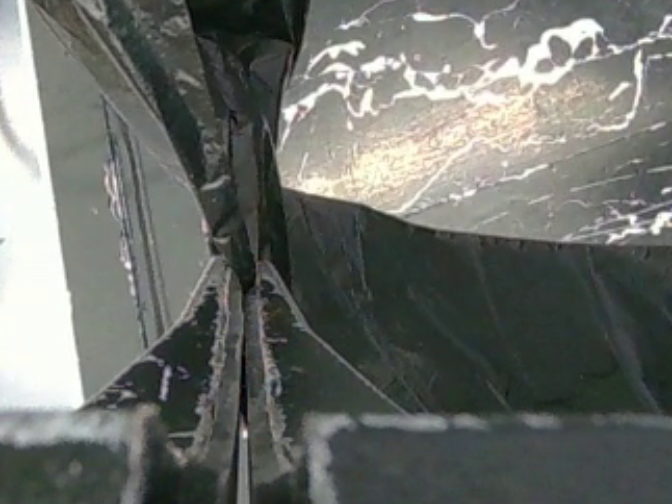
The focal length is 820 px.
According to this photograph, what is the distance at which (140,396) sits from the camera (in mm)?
87

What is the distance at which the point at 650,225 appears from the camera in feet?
1.260

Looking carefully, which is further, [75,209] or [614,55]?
[75,209]

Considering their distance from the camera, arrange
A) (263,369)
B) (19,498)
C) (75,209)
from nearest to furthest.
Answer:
(19,498), (263,369), (75,209)

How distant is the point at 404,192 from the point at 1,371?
323 millimetres

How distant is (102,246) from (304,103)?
169mm

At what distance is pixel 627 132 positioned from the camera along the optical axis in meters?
0.391

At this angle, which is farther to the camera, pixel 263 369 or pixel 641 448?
pixel 263 369

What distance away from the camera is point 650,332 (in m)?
0.370

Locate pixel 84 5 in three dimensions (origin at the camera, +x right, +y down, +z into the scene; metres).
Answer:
(-0.037, -0.036, 0.113)

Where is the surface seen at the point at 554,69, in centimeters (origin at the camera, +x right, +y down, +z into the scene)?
(10.7, -9.1, 40.8)

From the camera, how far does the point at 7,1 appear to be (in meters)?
0.602

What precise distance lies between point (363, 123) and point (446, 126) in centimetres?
4.9

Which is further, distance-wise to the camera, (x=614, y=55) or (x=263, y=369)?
(x=614, y=55)

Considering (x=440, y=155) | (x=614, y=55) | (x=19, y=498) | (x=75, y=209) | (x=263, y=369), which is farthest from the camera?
(x=75, y=209)

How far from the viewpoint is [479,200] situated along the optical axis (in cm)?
42.1

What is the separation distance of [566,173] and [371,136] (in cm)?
10.7

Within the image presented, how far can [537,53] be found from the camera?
413mm

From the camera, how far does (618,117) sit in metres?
0.394

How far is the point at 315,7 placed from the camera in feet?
1.557

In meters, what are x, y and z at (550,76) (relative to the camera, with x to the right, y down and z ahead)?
(0.106, -0.088, 0.409)

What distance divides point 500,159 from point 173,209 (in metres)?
0.207

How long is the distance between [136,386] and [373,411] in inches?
1.04
